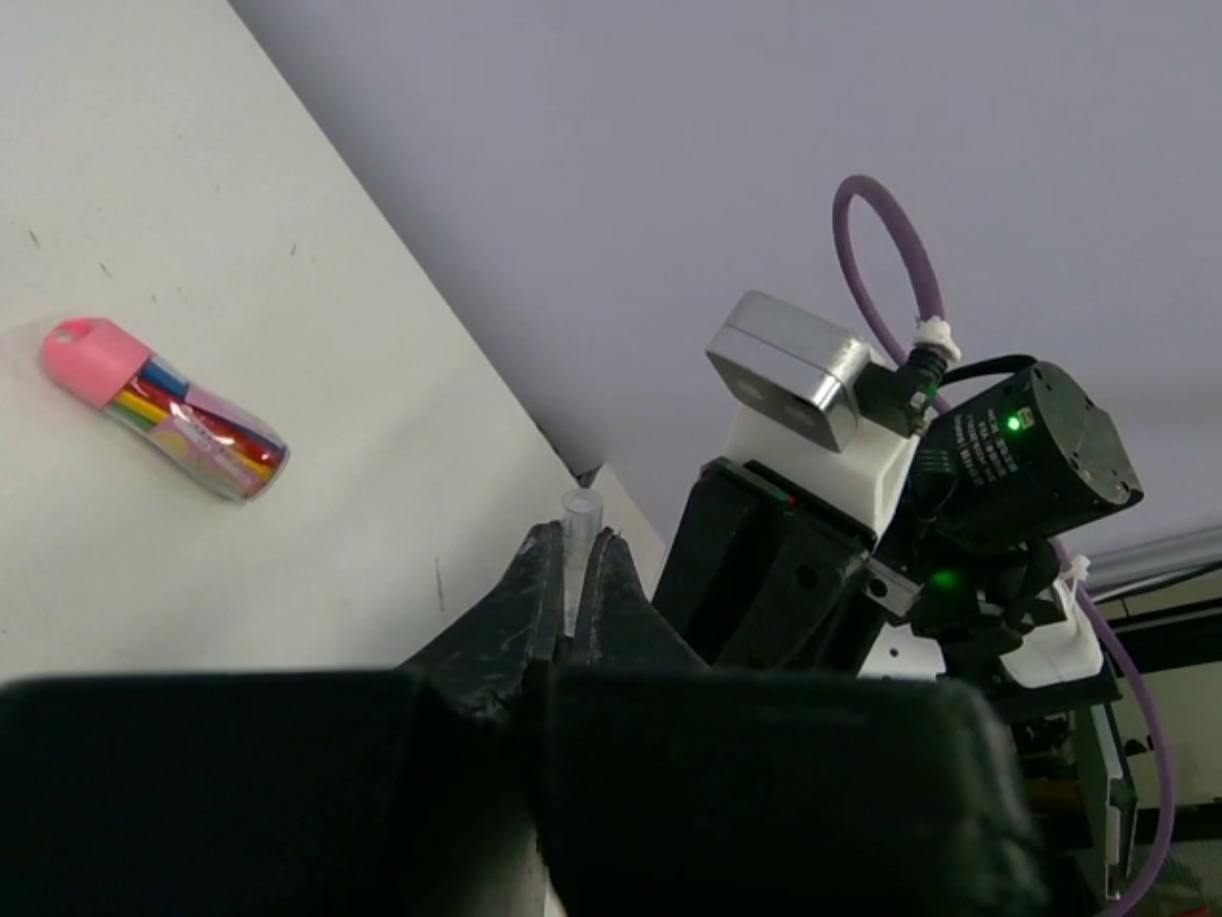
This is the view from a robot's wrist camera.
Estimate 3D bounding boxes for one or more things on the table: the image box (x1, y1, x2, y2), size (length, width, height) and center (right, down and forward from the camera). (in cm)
pink capped marker bottle: [42, 317, 288, 501], [12.8, 3.5, 4.6], [-25.5, -2.3, 42.0] cm

